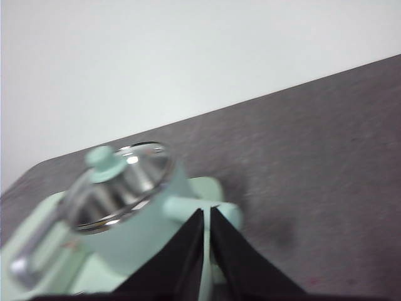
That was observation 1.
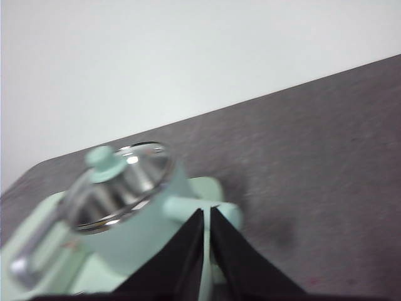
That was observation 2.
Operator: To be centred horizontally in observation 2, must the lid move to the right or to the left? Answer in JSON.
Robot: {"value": "right"}
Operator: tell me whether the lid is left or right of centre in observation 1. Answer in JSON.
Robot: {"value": "left"}
